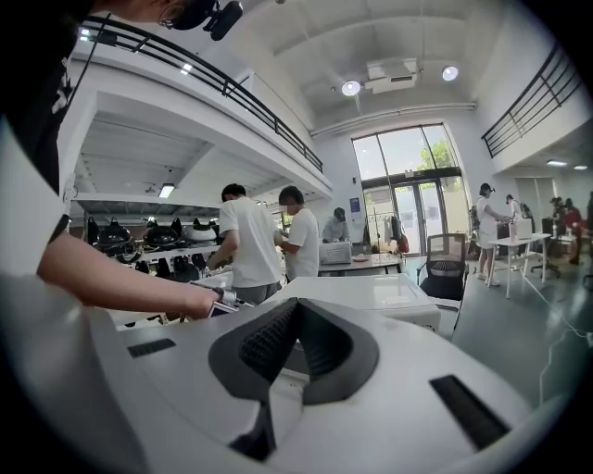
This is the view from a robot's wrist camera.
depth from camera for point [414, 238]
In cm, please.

The depth is 358.2 cm.

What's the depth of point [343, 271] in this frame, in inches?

Roughly 63.0 in.

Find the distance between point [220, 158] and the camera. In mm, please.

2163 mm or so.

